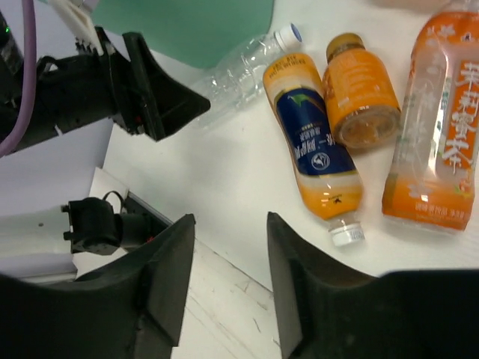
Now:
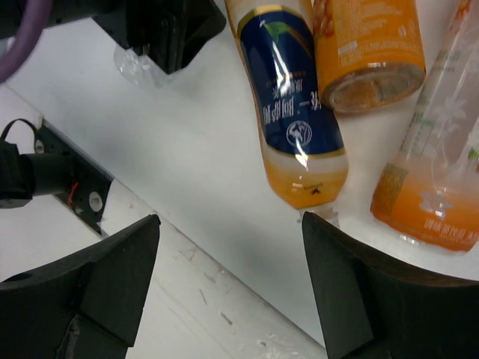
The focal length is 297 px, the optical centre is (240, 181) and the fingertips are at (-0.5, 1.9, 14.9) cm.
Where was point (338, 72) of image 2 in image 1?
[340, 116]
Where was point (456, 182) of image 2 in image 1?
[431, 174]
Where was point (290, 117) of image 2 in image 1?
[313, 151]
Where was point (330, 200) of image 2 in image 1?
[351, 209]
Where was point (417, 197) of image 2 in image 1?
[406, 189]
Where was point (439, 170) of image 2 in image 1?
[418, 168]
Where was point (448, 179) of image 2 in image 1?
[425, 173]
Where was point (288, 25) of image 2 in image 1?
[307, 96]
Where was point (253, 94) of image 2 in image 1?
[287, 142]
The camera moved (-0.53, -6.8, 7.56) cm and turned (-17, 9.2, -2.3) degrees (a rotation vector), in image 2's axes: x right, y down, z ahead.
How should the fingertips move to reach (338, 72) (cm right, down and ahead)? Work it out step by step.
Same point in image 1: (340, 116)
Lens distortion: small
With the camera's turn undone = (340, 116) rotated by (17, -9.2, 2.3) degrees = (302, 23)
Shift in y = 23 - 72 = -49 px
Pixels from centre = 23 - 181 = -158 px
Depth = (focal length * move down - pixels from centre * move ahead) / shift = (297 * (-6.8) - (-158) * 7.56) / (-49) = (-2019.6 - (-1194.48)) / (-49) = -825.12 / (-49) = 16.8 cm
Right of the camera = (x - centre x) * depth / focal length = (338 - 240) * 16.8 / 297 = 5.5 cm
Down from the camera = (y - centre y) * depth / focal length = (72 - 181) * 16.8 / 297 = -6.2 cm
From the fingertips = (right, down, depth) - fingertips = (5.5, -6.2, 16.8) - (-0.5, 1.9, 14.9) = (6.0, -8.1, 1.9) cm
If I closed now, would that point be between the fingertips? no
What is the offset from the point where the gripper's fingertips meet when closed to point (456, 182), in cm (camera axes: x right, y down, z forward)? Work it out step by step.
Same point in image 1: (431, 174)
Lens distortion: small
With the camera's turn undone = (431, 174) rotated by (17, -9.2, 2.3) degrees = (378, 94)
Shift in y = 94 - 182 = -88 px
Pixels from centre = 94 - 181 = -87 px
Depth = (focal length * move down - pixels from centre * move ahead) / shift = (297 * (-6.8) - (-87) * 7.56) / (-88) = (-2019.6 - (-657.72)) / (-88) = -1361.88 / (-88) = 15.5 cm
Right of the camera = (x - centre x) * depth / focal length = (456 - 240) * 15.5 / 297 = 11.3 cm
Down from the camera = (y - centre y) * depth / focal length = (182 - 181) * 15.5 / 297 = 0.1 cm
From the fingertips = (right, down, depth) - fingertips = (11.3, 0.1, 15.5) - (-0.5, 1.9, 14.9) = (11.8, -1.8, 0.6) cm
If I closed now, would that point be between the fingertips? no
